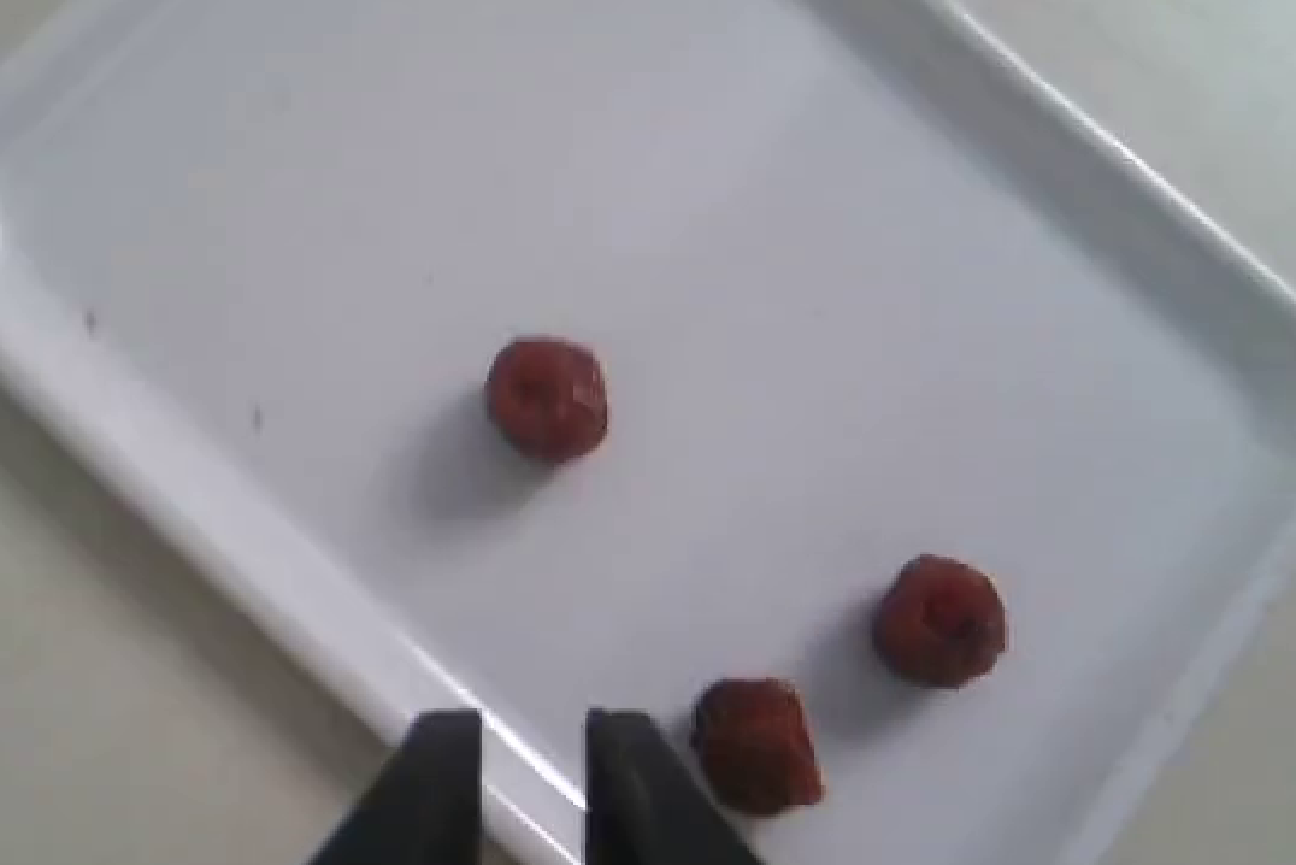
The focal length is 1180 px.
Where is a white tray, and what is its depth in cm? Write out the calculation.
Location: (242, 222)
Endpoints: (355, 705), (946, 3)
Span in the image = √((946 - 355)² + (705 - 3)²) = 918 px
Actual span ≈ 20.1 cm
Depth = focal length × actual span / span in the image = 1180 × 20.1 / 918 = 25.8 cm
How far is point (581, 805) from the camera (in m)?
0.233
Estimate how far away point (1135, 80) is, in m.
0.276
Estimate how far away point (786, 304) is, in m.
0.258
